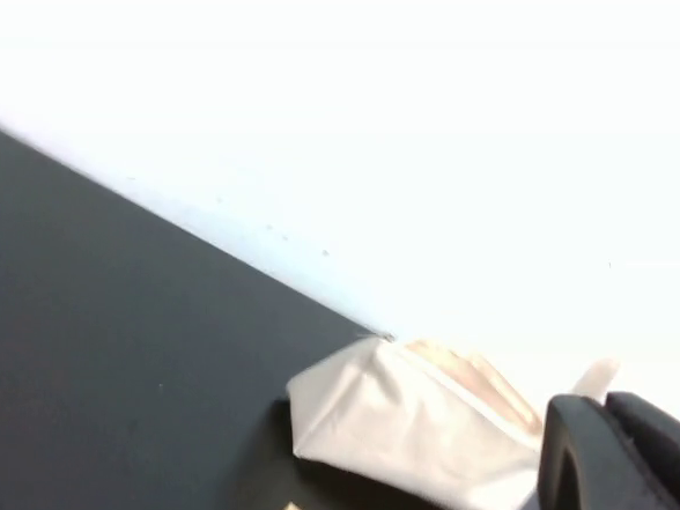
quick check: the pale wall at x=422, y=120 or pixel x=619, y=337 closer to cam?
The pale wall at x=422, y=120
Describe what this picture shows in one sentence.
A pale, creased, pouch-like item rests on a dark surface beside a bright white area, with part of a dark gripper at the lower right.
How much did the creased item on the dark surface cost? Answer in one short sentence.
The photo can't tell us its price.
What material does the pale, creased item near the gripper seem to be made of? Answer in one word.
Fabric
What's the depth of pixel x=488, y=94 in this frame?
Roughly 0.639 m
